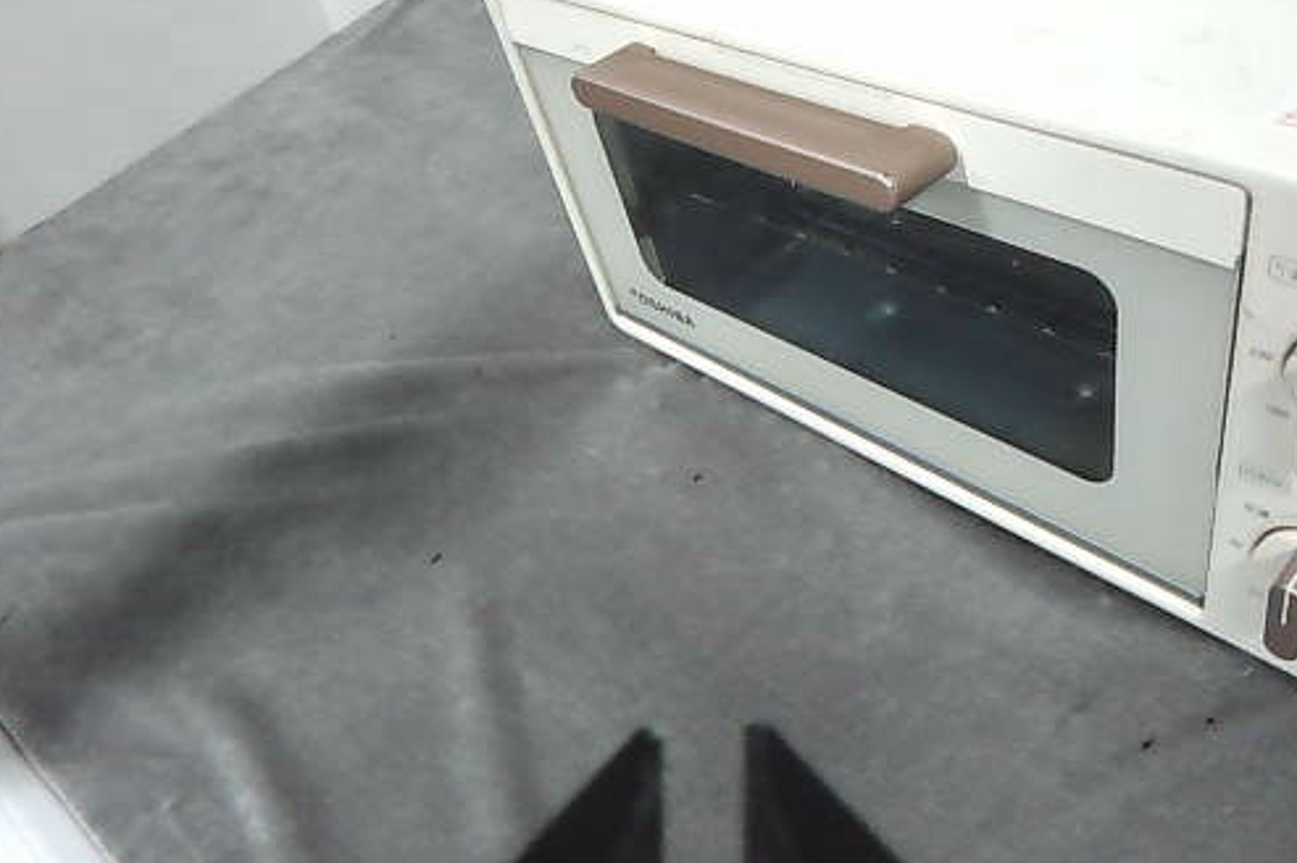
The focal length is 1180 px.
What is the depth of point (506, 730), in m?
0.46
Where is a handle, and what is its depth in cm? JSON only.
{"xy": [872, 164], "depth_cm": 32.5}
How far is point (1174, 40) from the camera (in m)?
0.30
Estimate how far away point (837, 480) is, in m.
0.50
